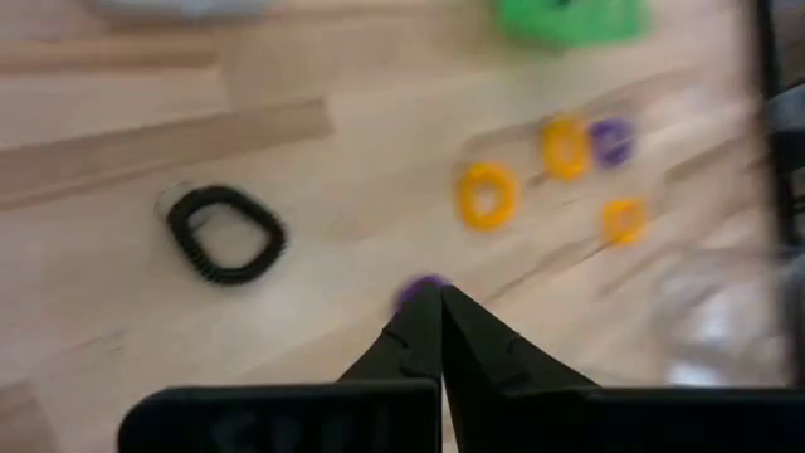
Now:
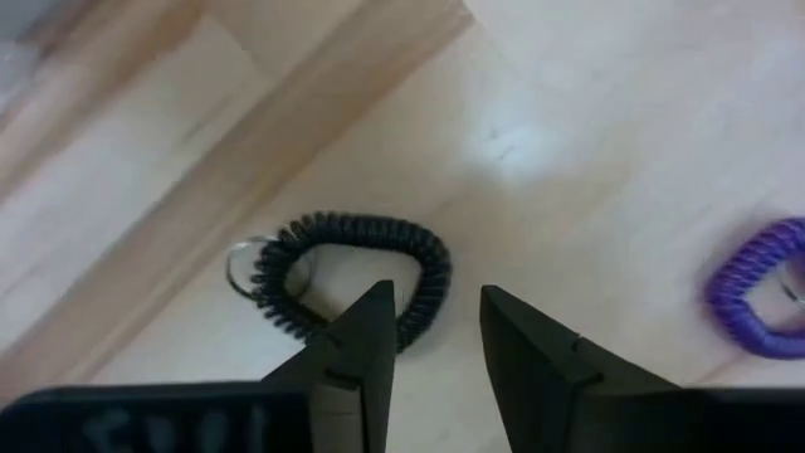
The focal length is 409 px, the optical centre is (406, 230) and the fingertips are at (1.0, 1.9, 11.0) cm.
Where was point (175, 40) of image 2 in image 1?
[189, 65]
